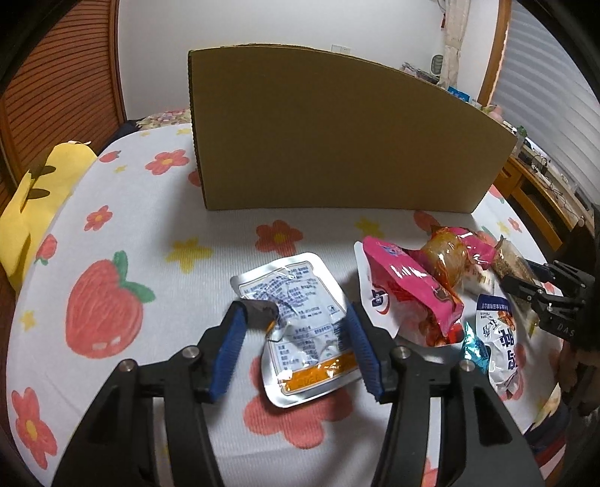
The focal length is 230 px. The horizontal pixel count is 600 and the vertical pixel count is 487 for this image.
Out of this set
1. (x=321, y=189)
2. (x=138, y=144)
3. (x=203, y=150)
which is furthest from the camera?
(x=138, y=144)

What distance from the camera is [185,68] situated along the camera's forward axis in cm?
128.0

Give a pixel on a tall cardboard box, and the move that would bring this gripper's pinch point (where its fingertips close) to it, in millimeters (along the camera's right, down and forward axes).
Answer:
(337, 142), offset (27, -106, 11)

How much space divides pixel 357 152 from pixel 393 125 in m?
0.03

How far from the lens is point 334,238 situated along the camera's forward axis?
17.1 cm

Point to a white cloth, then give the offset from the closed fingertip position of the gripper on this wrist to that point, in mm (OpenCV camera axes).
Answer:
(131,244), offset (-127, -38, 11)

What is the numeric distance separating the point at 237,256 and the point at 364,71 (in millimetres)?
142

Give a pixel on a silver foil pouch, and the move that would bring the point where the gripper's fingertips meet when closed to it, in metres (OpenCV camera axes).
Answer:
(300, 321), offset (0.001, 0.002, -0.020)

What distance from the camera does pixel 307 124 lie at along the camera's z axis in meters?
0.13

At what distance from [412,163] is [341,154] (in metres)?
0.06

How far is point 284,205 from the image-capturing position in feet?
0.60

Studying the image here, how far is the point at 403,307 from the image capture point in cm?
11.2

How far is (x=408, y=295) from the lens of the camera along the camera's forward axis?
10.9 cm

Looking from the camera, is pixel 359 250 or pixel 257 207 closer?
pixel 359 250

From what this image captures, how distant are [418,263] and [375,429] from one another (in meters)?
0.10

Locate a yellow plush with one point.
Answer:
(33, 195)

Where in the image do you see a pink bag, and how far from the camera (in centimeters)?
(408, 284), 11.0 centimeters

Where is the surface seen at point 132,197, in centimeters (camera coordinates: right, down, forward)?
(-15.8, -4.9, 17.4)

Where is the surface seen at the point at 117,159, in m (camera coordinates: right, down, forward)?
(-0.240, -0.118, 0.218)

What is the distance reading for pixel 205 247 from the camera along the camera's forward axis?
151 mm

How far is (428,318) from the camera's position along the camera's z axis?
0.335 ft

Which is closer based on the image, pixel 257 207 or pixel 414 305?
pixel 414 305
